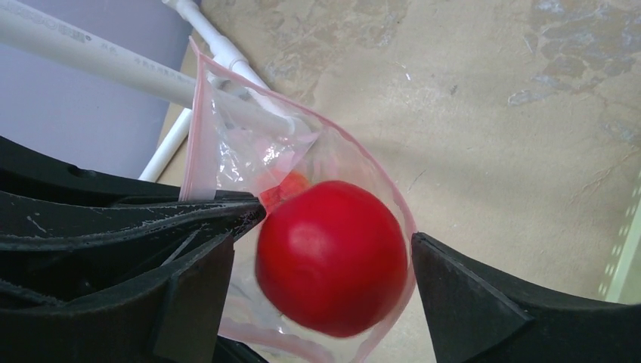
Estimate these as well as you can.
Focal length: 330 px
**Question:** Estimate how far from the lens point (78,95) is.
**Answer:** 494 mm

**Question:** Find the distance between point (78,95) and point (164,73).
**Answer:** 361 mm

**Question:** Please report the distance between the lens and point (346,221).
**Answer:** 145 mm

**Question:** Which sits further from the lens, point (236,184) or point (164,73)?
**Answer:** Point (164,73)

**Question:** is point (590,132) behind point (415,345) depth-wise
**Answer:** No

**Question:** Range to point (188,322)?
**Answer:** 100 mm

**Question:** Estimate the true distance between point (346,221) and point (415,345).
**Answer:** 240 mm

